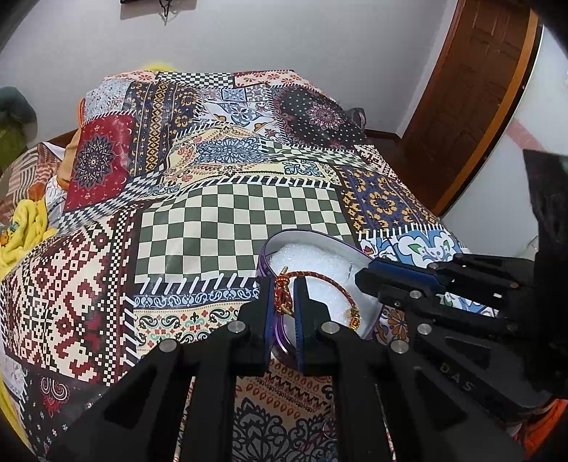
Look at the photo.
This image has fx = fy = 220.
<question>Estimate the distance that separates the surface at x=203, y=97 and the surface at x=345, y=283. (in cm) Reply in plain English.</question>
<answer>Taking depth into account, the surface at x=203, y=97 and the surface at x=345, y=283 are 55 centimetres apart.</answer>
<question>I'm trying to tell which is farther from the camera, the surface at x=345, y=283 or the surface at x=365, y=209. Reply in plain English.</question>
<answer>Seen from the camera, of the surface at x=345, y=283 and the surface at x=365, y=209 the further one is the surface at x=365, y=209.</answer>
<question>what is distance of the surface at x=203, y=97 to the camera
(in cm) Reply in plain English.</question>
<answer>The depth of the surface at x=203, y=97 is 47 centimetres.</answer>
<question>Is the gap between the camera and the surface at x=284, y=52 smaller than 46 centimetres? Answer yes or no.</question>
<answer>No.</answer>
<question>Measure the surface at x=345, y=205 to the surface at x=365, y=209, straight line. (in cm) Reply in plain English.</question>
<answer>The distance from the surface at x=345, y=205 to the surface at x=365, y=209 is 3 centimetres.</answer>
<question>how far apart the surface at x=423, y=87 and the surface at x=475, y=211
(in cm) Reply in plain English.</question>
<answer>The distance separating the surface at x=423, y=87 and the surface at x=475, y=211 is roughly 132 centimetres.</answer>
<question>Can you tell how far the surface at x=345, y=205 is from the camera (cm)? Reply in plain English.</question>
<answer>The surface at x=345, y=205 appears at a camera distance of 25 centimetres.</answer>
